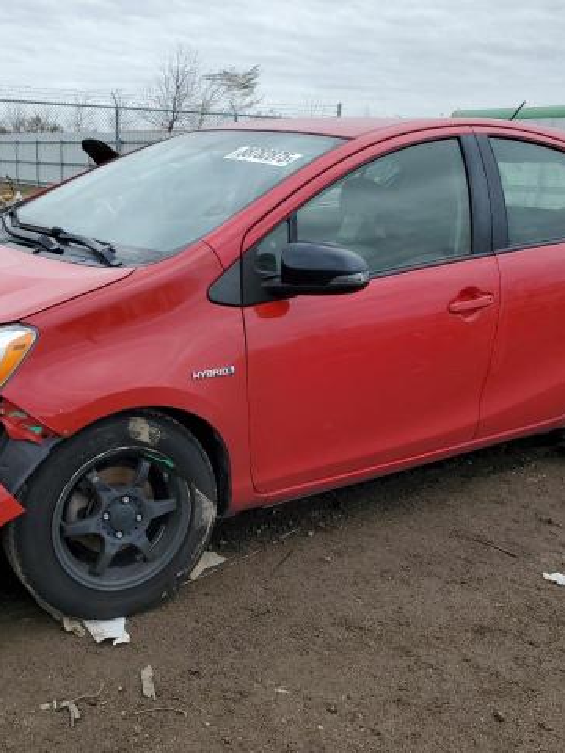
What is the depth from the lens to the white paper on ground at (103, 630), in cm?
264.8
